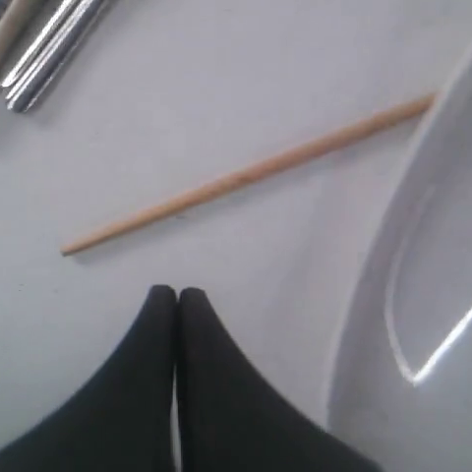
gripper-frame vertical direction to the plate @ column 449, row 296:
Down
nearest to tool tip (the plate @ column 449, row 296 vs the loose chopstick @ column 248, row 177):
The loose chopstick
